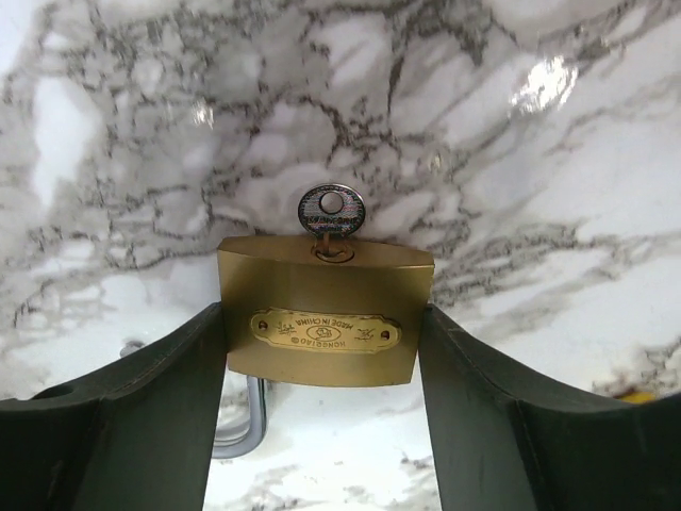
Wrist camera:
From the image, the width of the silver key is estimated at 0.021 m.
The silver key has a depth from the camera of 0.131 m.
